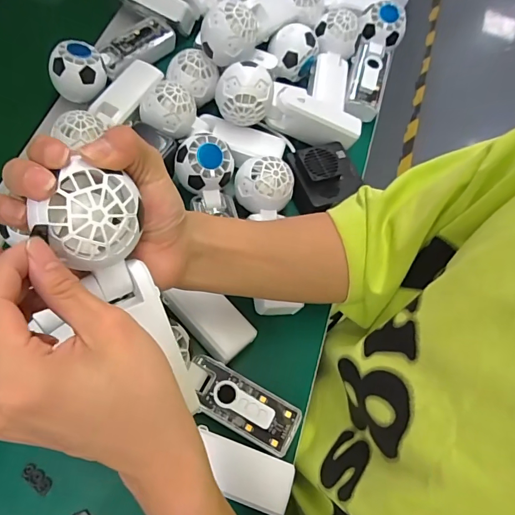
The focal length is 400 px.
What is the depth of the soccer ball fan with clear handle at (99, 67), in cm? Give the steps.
Edges: (55, 90), (166, 23)
Physical size ≈ 16.0 cm
Size in the image = √((166 − 55)² + (90 − 23)²) = 130 px
Depth = focal length × physical size / size in the image = 400 × 16.0 / 130 = 49.2 cm
